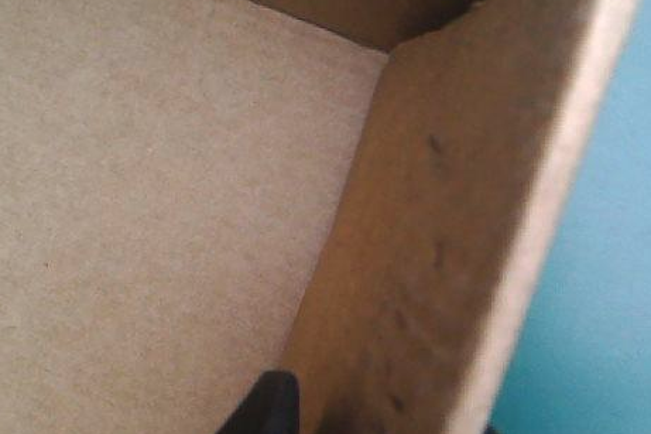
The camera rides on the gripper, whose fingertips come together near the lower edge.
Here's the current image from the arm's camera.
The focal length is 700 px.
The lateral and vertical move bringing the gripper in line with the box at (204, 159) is 38 mm left and 30 mm up.
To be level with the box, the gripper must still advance 67 mm.
